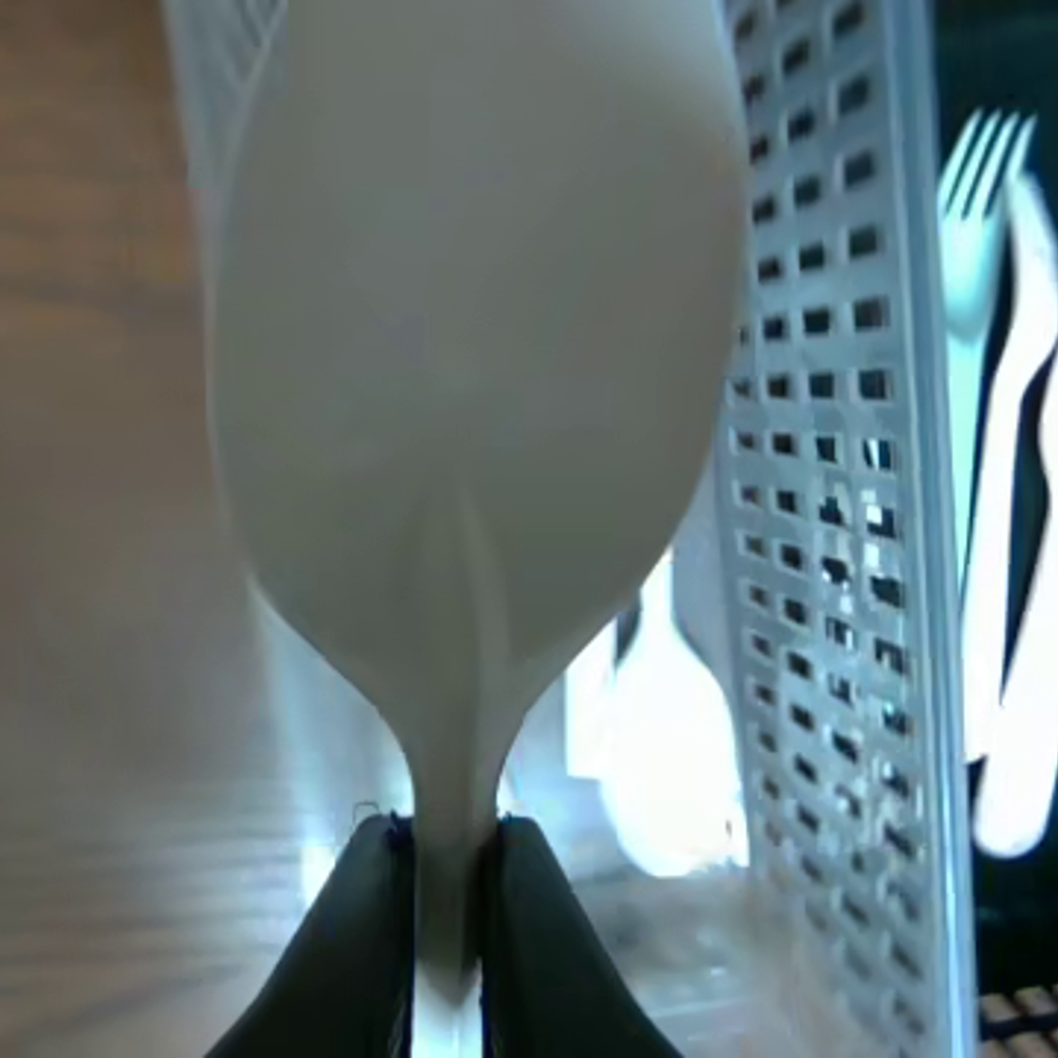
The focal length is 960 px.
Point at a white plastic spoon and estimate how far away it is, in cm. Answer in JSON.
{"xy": [1033, 233], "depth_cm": 25.0}
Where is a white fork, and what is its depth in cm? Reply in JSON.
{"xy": [994, 142], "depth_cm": 24.6}
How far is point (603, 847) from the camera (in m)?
0.274
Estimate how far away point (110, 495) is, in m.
0.252
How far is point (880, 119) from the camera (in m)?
0.165
